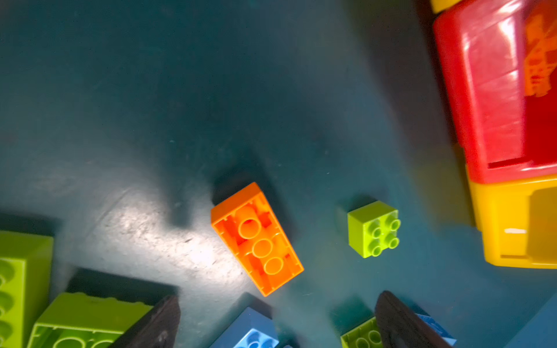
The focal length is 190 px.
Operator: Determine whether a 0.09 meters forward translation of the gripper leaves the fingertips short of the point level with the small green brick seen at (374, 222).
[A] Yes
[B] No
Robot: [B] No
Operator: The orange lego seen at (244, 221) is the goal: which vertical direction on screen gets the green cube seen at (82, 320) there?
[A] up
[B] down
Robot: [A] up
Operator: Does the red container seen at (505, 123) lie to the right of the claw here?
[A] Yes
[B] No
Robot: [A] Yes
